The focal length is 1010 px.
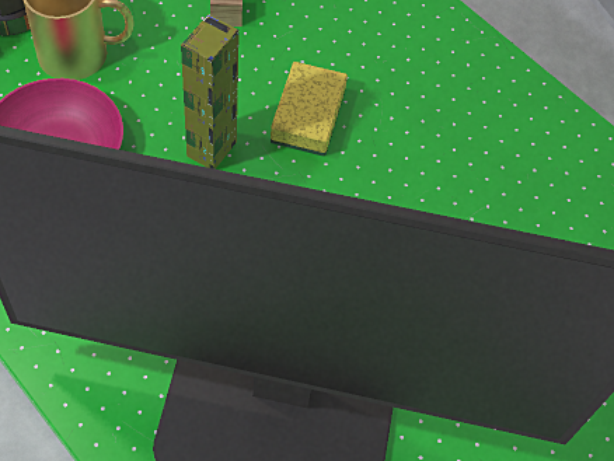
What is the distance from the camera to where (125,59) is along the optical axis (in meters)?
1.204

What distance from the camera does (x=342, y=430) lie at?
0.981m

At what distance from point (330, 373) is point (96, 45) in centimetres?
51.4

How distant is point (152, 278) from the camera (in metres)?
0.789

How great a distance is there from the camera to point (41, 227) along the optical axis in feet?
2.469

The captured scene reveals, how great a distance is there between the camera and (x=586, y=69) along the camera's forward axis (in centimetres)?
203.9

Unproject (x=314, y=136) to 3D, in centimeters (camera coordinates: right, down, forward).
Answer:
(0.9, -10.5, 112.8)

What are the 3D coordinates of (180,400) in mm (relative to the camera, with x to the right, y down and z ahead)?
(-124, 166, 984)

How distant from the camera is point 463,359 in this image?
80.2 cm

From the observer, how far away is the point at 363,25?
1.257 meters

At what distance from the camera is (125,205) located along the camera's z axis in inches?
27.50
